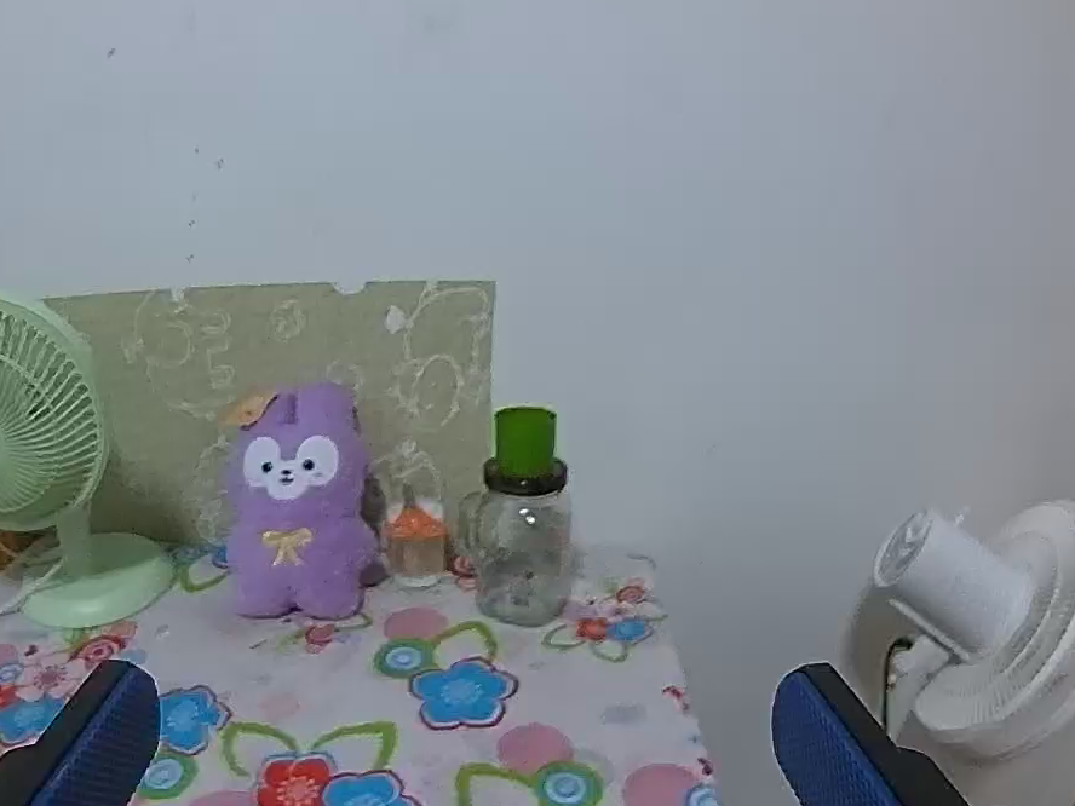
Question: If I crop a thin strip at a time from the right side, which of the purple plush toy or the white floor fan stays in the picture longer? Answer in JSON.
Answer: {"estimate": "the purple plush toy"}

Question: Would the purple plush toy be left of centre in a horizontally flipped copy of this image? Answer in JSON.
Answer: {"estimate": "no"}

